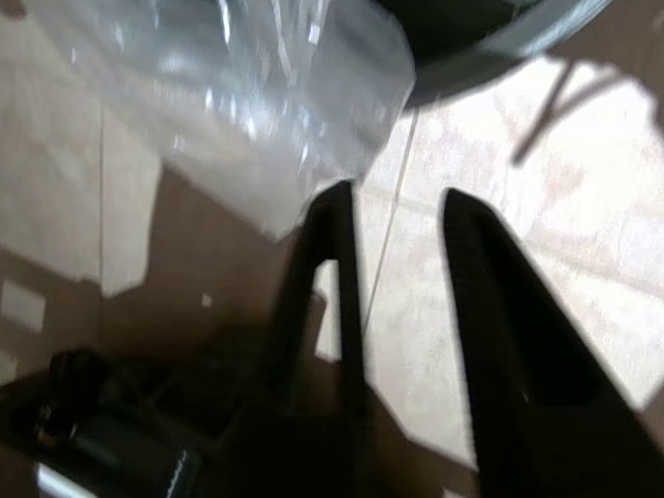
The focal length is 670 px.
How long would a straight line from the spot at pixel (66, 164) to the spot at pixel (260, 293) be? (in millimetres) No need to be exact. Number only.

247

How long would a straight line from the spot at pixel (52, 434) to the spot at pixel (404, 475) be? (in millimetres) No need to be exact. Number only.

342

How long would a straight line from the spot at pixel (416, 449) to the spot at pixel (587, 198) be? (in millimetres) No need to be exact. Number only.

307

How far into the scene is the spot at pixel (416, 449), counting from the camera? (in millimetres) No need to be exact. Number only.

656

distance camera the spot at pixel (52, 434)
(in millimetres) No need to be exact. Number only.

501

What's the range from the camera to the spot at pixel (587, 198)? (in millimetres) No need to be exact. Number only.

486

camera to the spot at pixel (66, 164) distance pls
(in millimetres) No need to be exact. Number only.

699

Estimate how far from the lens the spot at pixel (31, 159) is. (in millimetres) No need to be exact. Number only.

719

